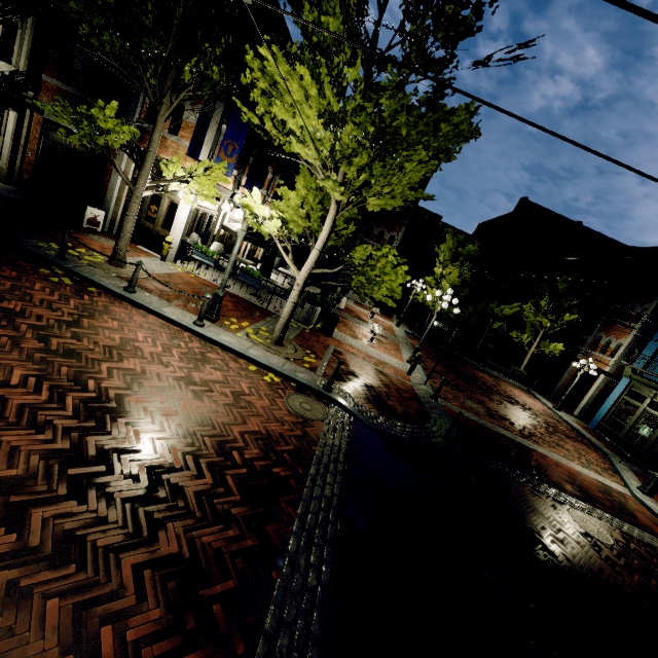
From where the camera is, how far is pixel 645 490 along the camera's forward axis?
38.8 feet

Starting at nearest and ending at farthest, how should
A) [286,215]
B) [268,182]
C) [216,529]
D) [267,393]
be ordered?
1. [216,529]
2. [267,393]
3. [286,215]
4. [268,182]

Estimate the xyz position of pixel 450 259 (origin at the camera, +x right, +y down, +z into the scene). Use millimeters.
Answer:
(8245, -4697, 22266)

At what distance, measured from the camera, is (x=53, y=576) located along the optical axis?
2.76m

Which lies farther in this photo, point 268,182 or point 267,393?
point 268,182

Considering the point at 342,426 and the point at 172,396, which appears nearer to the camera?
the point at 172,396

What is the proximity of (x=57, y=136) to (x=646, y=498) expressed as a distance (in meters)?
25.6

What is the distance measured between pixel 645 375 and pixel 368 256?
19.4m

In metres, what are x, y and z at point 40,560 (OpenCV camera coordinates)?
(-2.47, 1.99, 2.82)

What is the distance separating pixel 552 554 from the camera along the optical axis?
6.20 m

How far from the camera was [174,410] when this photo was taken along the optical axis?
5305 mm

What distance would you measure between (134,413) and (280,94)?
6.90 m

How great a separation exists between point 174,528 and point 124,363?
3.42m

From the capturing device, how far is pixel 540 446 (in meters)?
12.2

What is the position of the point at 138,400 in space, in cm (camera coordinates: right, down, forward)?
(-299, 112, 516)

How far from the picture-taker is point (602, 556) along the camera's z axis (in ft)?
22.7

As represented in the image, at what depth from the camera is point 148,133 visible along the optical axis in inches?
477

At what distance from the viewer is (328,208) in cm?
914

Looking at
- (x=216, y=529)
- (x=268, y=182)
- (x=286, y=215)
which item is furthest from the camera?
(x=268, y=182)

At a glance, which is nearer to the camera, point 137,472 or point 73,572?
point 73,572

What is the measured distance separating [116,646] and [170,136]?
1396 centimetres

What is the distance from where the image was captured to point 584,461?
42.8 ft

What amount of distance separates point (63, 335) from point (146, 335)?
1493 millimetres
